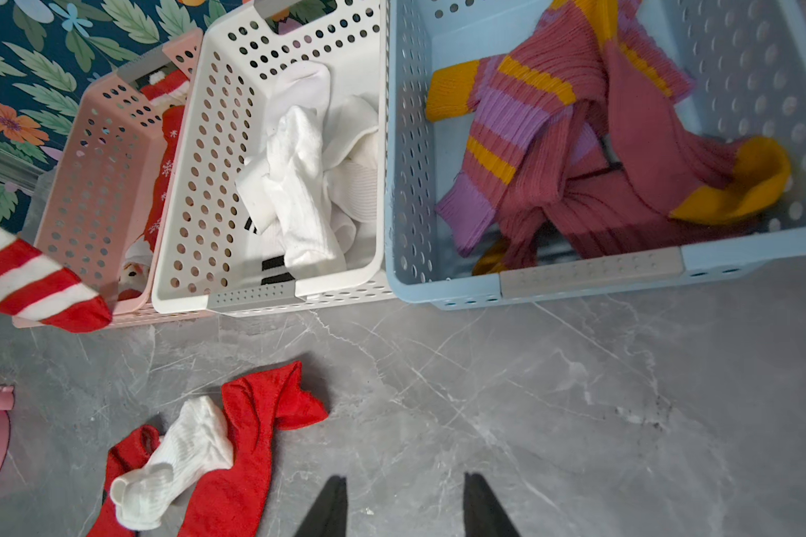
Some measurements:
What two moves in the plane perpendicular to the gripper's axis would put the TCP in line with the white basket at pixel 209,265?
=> left: 181mm, then down: 35mm
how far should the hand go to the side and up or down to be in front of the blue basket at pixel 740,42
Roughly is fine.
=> right: 198mm, then up: 122mm
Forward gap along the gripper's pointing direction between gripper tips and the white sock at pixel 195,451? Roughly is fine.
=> 148mm
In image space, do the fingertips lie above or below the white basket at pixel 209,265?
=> below
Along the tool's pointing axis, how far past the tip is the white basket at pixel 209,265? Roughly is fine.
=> 246mm
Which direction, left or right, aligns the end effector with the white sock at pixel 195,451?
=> left
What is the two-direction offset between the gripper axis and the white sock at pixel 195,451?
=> left: 175mm, then down: 159mm
